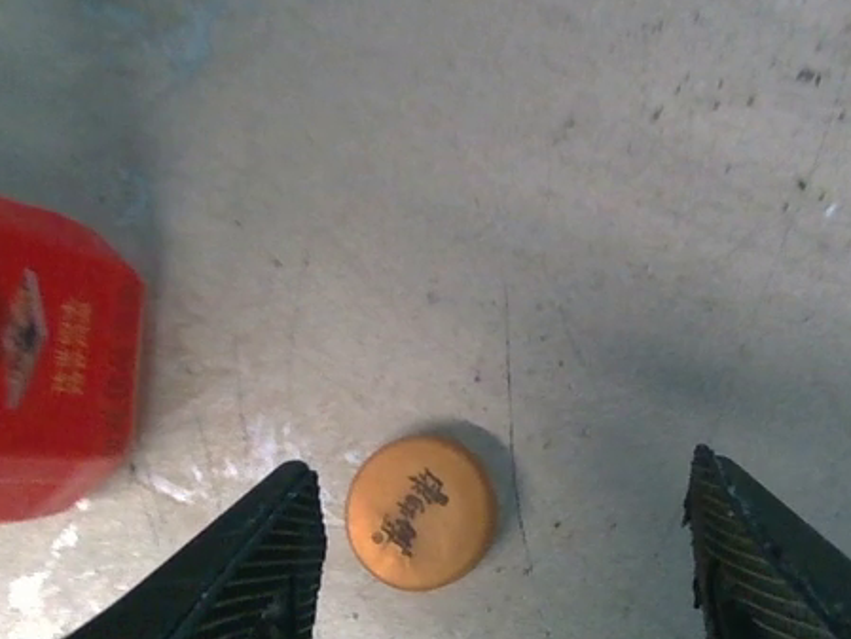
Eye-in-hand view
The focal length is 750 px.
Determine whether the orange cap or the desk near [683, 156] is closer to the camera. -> orange cap
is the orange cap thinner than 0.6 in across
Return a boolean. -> False
